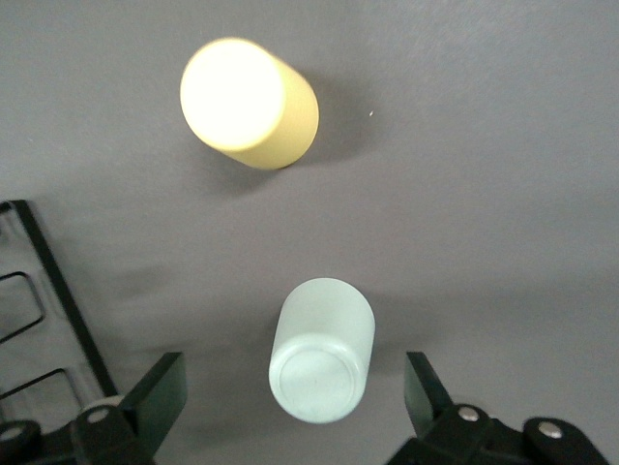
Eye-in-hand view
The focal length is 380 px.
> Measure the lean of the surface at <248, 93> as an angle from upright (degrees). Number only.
89
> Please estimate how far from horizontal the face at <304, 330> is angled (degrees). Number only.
84
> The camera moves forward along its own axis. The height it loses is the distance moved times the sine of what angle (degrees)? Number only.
79
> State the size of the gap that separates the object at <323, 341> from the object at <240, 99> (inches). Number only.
3.4
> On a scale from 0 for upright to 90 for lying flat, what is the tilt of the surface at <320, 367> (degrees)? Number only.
88
